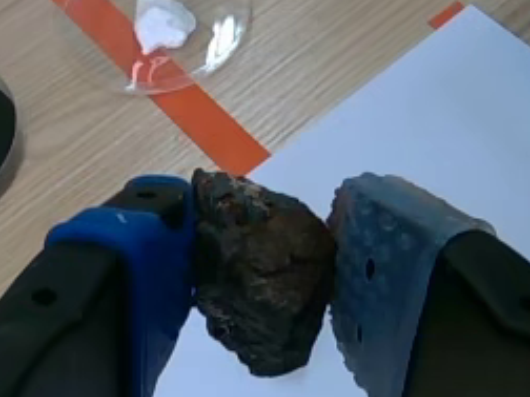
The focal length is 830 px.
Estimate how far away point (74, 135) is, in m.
0.36
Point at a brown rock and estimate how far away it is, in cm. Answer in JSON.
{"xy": [259, 309], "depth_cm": 13.8}
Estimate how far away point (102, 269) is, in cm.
10.8
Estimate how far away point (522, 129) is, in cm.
33.3
